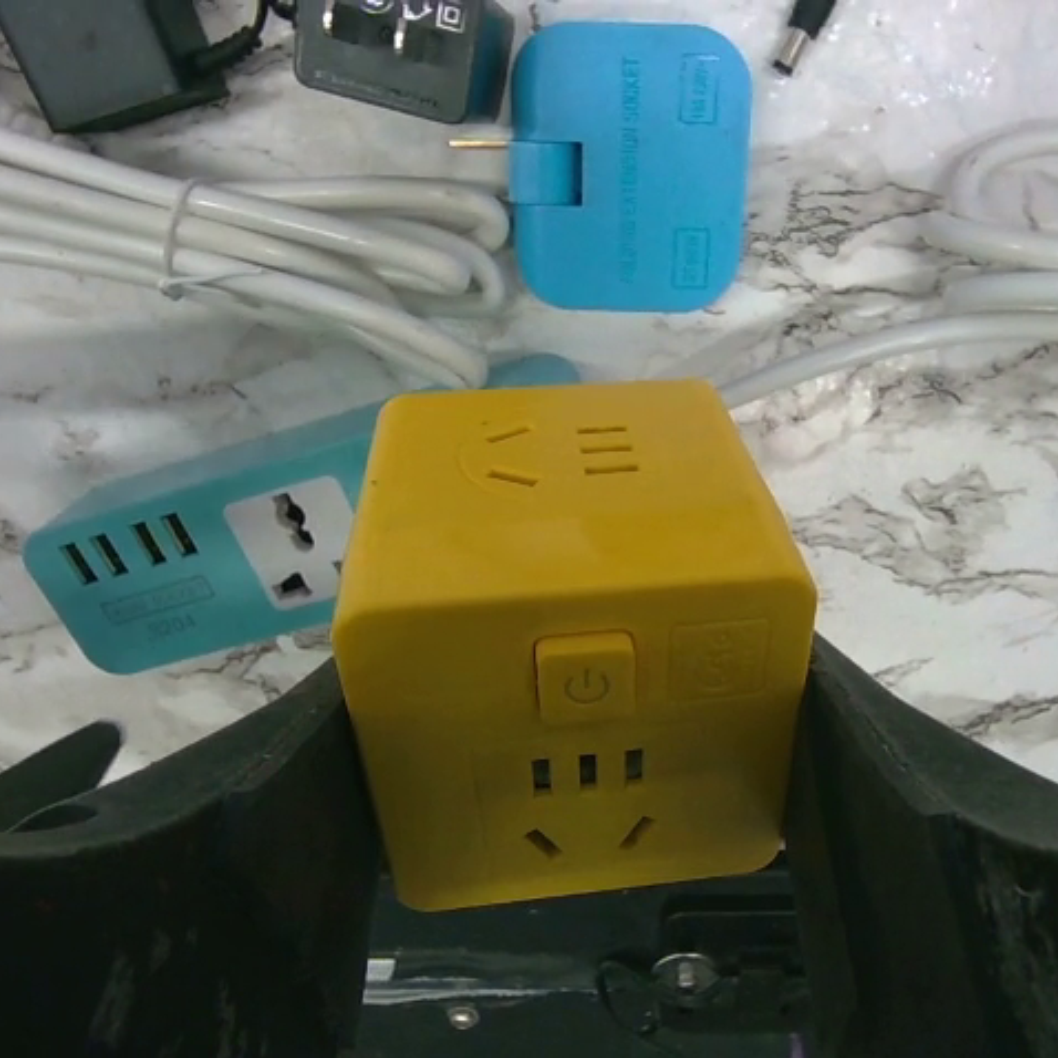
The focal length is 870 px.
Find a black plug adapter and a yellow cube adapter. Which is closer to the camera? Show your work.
Black plug adapter: at (109, 65), depth ≈ 18.9 cm
Yellow cube adapter: at (576, 620), depth ≈ 10.4 cm
Depths: 10.4 < 18.9
Answer: yellow cube adapter
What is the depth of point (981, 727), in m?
0.30
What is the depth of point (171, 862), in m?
0.07
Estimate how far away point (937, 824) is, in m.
0.07
